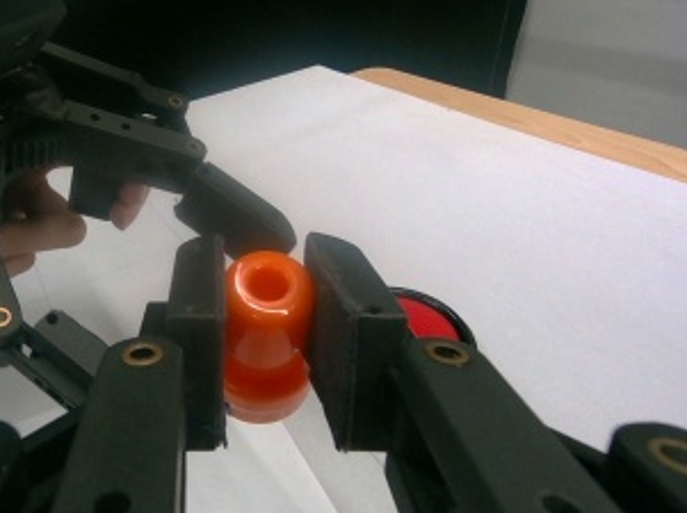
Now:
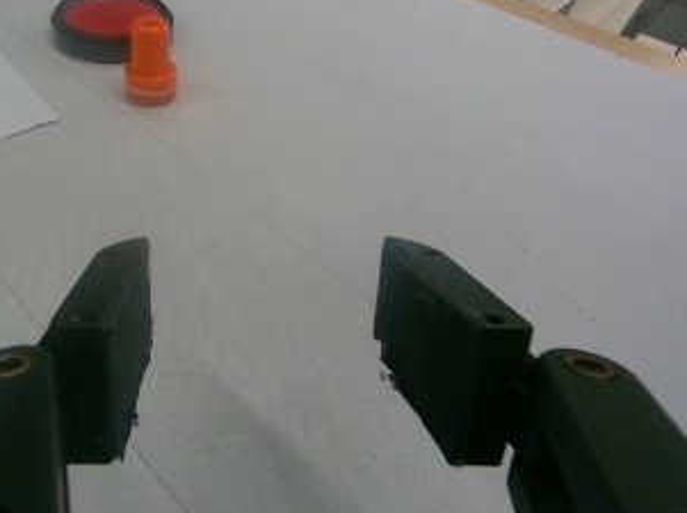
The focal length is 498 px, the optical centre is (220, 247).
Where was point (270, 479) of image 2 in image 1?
out of view
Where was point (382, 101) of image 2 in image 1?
out of view
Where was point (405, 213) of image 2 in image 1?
out of view
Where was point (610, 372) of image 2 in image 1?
on the gripper
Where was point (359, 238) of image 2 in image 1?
out of view
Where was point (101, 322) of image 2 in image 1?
on the gripper
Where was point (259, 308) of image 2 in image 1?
out of view
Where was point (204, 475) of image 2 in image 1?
out of view
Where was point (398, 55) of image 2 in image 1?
out of view
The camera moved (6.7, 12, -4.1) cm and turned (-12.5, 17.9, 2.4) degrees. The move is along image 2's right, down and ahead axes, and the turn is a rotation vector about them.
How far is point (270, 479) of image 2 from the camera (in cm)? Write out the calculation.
In image 1: out of view, so can't triangulate
Depth by eye: about 13.4 cm
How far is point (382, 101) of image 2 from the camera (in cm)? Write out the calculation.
In image 1: out of view, so can't triangulate
Depth by eye: about 26.6 cm
